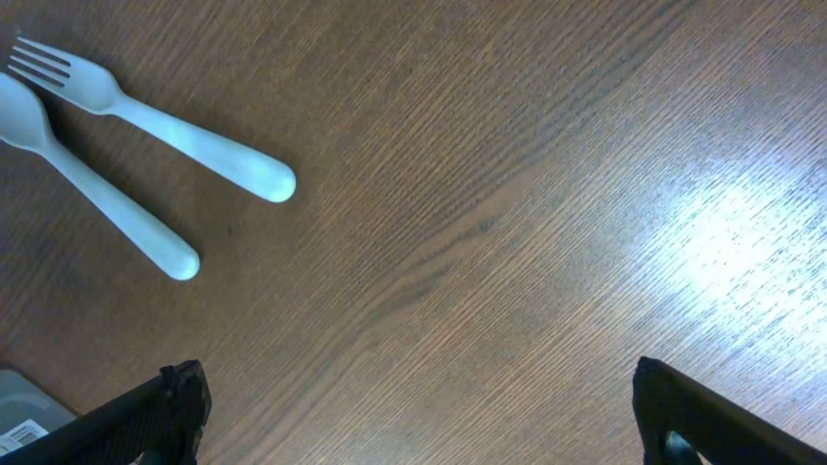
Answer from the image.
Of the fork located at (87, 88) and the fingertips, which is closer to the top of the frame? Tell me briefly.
The fork located at (87, 88) is nearer the top of the frame than the fingertips.
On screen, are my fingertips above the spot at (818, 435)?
Yes.
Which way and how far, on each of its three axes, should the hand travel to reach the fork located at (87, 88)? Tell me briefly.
Estimate: 175 millimeters to the left, 48 millimeters up and 162 millimeters forward.
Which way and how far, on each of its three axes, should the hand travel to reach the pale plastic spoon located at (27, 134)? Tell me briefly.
Estimate: 212 millimeters to the left, 24 millimeters up and 157 millimeters forward.
